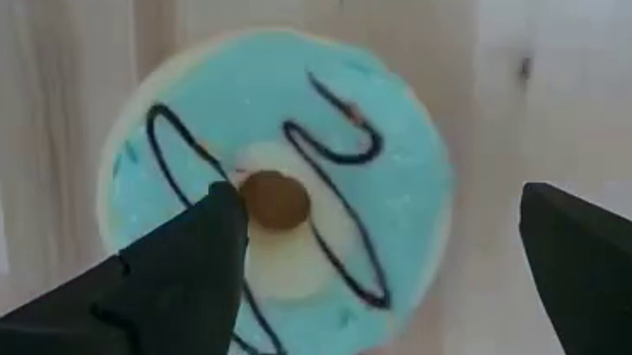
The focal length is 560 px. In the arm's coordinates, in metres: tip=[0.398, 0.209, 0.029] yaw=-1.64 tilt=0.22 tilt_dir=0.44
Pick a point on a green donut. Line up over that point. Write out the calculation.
Green donut: at (277, 215)
Spot straight below the gripper: (388, 193)
Gap right in the picture ≈ -0.025 m
Gap up in the picture ≈ -0.007 m
Picture right, in the arm's axes = (cos(yaw), sin(yaw)) = (cos(-1.64), sin(-1.64)) = (-0.069, -0.998)
Picture up, in the arm's axes = (-sin(yaw), cos(yaw)) = (0.998, -0.069)
Move = gap right × picture right + gap up × picture up = -0.025 × (-0.069, -0.998) + (-0.007) × (0.998, -0.069) = (-0.005, 0.025) m
Goal = tip + move = (0.398, 0.209) + (-0.005, 0.025) = (0.393, 0.234) m
Length of the move = √((-0.005)² + 0.025²) = 0.025 m
Lined up before moving (within 0.02 m)? 0.025 ≥ 0.02, so no
